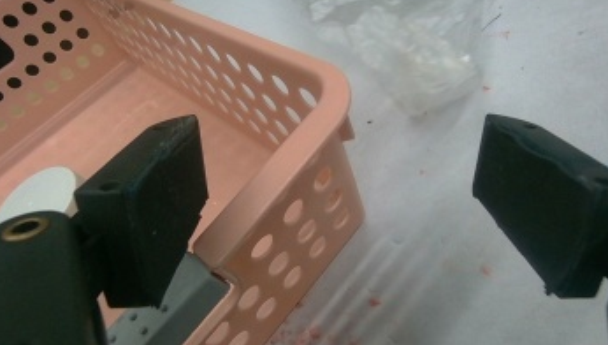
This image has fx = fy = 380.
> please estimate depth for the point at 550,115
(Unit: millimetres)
174 mm
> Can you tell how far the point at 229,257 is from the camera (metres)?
0.094 m
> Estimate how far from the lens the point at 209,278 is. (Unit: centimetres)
9.1 cm
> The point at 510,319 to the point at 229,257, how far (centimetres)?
10.7 cm
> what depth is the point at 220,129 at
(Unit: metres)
0.239 m
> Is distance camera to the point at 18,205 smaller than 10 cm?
no
